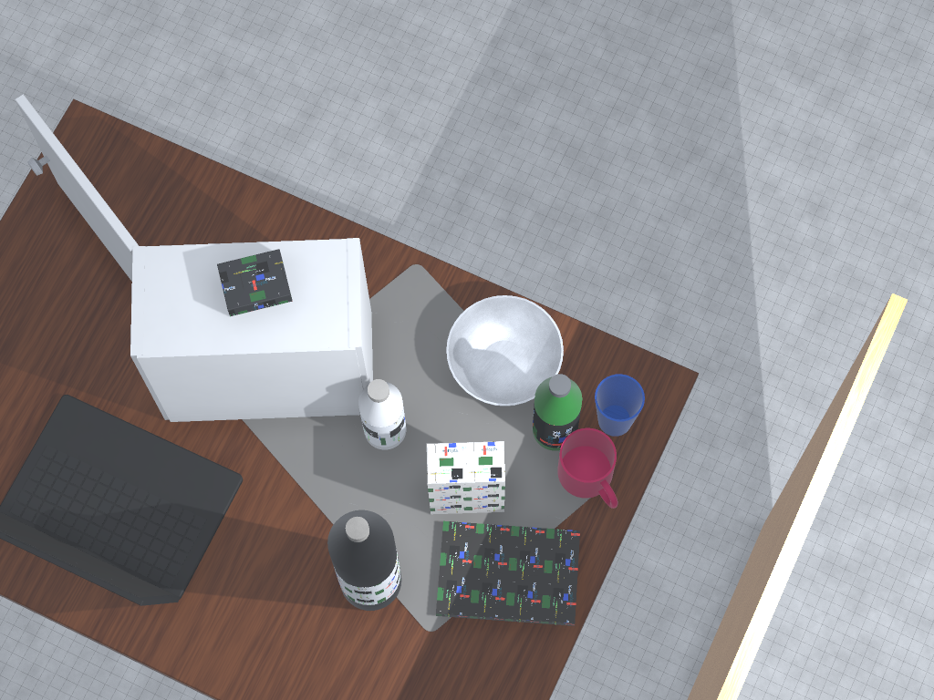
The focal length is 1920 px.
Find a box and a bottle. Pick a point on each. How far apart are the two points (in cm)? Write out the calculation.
Box: at (466, 477), depth ≈ 262.8 cm
Bottle: at (555, 411), depth ≈ 266.3 cm
Offset across the image ≈ 15.2 cm
Depth offset = 266.3 - 262.8 = 3.5 cm
Total distance = √(offset across the image² + depth offset²) = √(15.2² + 3.5²) = 15.6 cm
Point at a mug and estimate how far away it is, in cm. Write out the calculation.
Pixel: (588, 465)
Edges: (586, 428), (587, 497)
Span in pixels = √((587 - 586)² + (497 - 428)²) = 69 px
Real span ≈ 9.8 cm
Distance from the camera = focal length · real span / span in pixels = 1920 · 9.8 / 69 = 272.7 cm
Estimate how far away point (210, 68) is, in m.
3.731
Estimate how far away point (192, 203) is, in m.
2.953
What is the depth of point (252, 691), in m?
2.706
